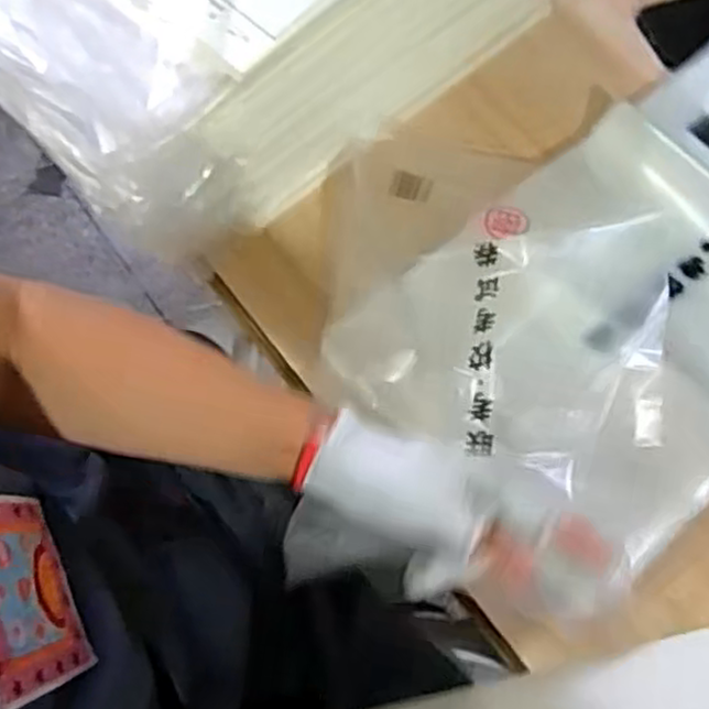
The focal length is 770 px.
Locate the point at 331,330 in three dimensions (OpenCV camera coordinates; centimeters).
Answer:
(-1.8, -1.5, 62.0)

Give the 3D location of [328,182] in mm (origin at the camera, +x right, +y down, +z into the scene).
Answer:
(-23, -149, 708)

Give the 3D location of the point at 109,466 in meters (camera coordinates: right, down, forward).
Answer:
(-0.178, 0.084, 0.555)

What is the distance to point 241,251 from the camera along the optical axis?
0.665m

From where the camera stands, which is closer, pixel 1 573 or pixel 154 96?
pixel 1 573

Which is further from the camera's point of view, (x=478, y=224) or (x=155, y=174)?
(x=478, y=224)

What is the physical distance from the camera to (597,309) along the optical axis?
613mm

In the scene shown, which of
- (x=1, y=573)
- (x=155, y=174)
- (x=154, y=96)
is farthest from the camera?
(x=155, y=174)

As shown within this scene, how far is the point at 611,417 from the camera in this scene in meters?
0.526

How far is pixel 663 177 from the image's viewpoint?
2.196 ft

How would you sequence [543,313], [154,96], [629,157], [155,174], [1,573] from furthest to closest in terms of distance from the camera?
[629,157] → [543,313] → [155,174] → [154,96] → [1,573]

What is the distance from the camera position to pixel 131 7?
49.9 cm

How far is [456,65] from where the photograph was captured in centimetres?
75.6

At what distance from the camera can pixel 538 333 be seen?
60.7 centimetres

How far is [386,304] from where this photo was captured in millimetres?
627

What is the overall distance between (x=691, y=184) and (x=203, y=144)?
1.310 ft

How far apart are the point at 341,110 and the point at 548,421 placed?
31.0cm

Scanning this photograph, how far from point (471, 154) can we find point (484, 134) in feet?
0.110

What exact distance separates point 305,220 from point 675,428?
1.135 ft

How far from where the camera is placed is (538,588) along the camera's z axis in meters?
0.536

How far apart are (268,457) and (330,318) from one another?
0.224m

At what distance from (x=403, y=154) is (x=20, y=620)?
0.531 metres
